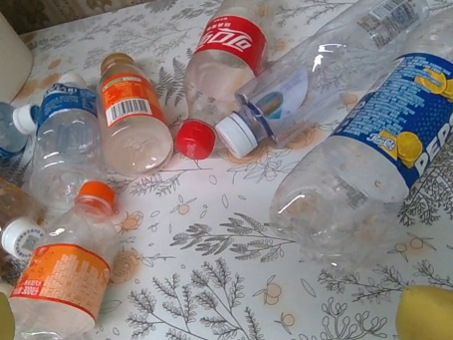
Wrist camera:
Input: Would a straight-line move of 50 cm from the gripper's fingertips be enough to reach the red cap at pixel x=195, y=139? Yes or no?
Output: Yes.
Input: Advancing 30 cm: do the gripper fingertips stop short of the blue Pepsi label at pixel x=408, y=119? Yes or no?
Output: No.
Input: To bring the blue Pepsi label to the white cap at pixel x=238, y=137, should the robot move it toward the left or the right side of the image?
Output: Left.
